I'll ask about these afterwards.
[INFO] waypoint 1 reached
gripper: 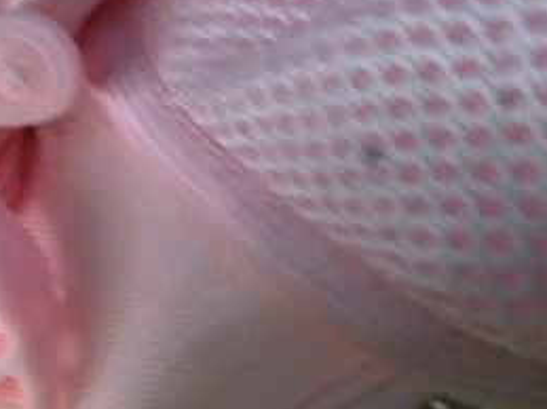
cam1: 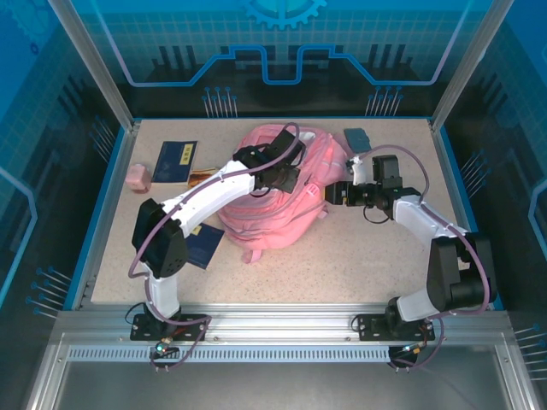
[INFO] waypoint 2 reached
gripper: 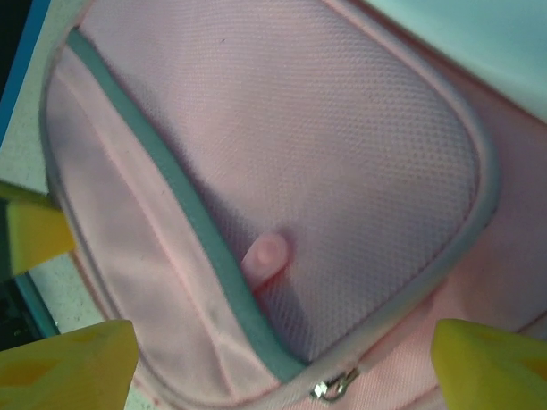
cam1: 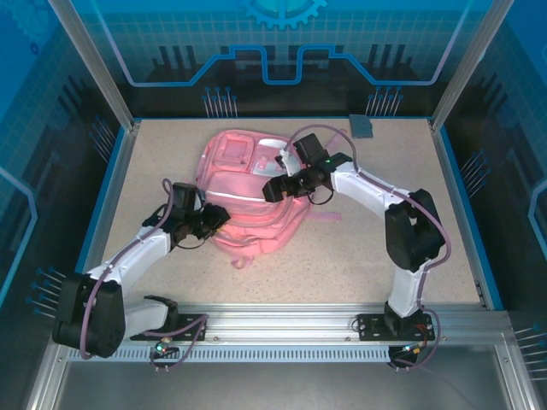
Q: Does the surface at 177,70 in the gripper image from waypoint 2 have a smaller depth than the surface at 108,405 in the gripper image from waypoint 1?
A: No
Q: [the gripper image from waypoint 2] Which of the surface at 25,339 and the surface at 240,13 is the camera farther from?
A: surface at 25,339
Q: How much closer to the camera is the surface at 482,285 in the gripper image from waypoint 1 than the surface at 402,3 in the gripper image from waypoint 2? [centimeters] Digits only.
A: 3.5
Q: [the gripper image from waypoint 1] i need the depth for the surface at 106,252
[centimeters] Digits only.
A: 10.1
